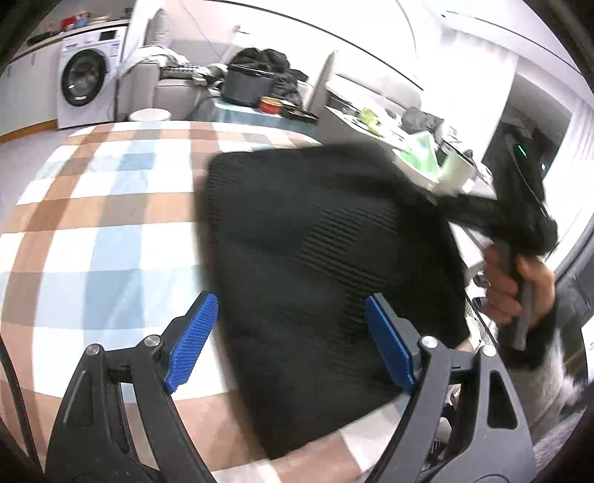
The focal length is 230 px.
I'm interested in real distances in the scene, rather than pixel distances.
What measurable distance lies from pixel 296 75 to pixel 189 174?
2.19 meters

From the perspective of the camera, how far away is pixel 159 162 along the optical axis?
0.36 m

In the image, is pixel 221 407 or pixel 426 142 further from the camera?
pixel 426 142

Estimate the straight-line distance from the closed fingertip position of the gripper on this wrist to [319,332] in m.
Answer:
0.09

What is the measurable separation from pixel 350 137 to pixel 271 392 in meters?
1.02

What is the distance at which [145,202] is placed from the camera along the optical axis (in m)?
0.28

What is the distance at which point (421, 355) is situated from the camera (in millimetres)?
68

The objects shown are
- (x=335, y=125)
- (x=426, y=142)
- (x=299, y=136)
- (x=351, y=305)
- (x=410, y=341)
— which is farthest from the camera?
(x=335, y=125)

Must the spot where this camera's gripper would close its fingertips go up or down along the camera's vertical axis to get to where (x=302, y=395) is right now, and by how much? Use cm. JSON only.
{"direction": "down", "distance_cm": 9.5}

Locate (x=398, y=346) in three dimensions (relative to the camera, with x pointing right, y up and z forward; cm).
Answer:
(4.3, -4.5, 7.6)

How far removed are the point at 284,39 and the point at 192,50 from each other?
1.22 meters

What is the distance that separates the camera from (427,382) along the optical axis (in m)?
0.05

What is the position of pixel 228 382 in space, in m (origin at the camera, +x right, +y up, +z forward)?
(-0.053, -0.130, 0.162)

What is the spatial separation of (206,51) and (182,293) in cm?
274.7

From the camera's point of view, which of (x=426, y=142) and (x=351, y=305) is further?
(x=426, y=142)

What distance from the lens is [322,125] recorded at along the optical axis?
1210 millimetres

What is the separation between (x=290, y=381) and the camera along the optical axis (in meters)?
0.16

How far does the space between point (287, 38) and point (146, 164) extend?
303.0 cm

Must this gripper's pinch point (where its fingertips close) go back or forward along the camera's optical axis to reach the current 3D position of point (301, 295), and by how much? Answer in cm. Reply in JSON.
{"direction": "forward", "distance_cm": 8.1}

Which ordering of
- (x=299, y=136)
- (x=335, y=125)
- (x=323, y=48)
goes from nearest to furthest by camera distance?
(x=299, y=136)
(x=335, y=125)
(x=323, y=48)

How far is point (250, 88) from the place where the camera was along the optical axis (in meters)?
1.17

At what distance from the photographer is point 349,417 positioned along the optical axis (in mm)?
140

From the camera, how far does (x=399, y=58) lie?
2838mm

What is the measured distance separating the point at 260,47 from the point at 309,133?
6.304ft

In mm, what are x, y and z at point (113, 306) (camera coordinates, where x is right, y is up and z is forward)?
(-174, -72, 166)

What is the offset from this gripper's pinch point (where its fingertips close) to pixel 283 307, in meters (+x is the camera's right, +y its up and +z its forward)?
(-0.006, -0.034, 0.071)

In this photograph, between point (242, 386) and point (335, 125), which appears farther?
point (335, 125)
